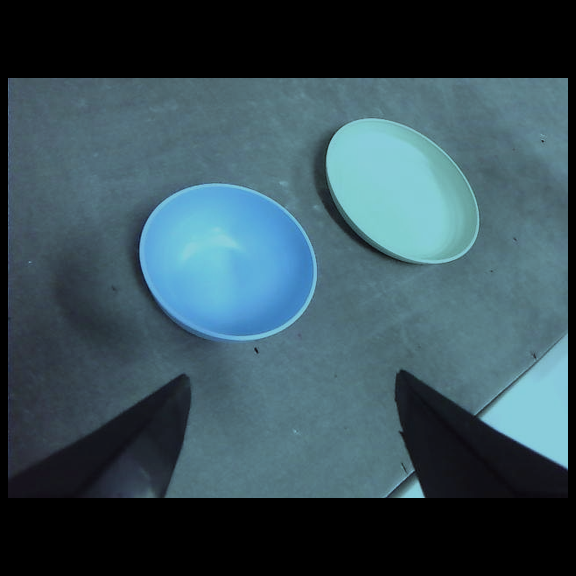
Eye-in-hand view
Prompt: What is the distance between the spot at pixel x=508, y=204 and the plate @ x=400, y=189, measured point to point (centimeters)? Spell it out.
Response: nineteen centimetres

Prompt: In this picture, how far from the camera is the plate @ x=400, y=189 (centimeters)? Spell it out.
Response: forty-nine centimetres

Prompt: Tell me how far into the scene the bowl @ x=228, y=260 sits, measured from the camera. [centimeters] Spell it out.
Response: thirty-six centimetres

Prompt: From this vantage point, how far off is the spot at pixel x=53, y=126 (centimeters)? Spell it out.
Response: thirty-six centimetres

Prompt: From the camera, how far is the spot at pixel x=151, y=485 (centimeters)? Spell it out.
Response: ten centimetres

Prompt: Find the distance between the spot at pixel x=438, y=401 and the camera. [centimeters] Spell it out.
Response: ten centimetres

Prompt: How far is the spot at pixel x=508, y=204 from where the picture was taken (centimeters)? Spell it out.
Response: fifty-six centimetres

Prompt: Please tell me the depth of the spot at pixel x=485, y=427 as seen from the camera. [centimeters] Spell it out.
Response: nine centimetres

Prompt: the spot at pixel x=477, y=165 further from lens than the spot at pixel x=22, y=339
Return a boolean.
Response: true

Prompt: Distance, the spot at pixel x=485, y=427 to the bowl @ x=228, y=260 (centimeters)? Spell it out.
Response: twenty-nine centimetres

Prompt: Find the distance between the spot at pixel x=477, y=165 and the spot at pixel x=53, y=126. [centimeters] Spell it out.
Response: fifty-two centimetres

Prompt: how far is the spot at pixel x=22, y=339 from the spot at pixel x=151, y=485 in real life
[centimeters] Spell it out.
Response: twenty-four centimetres

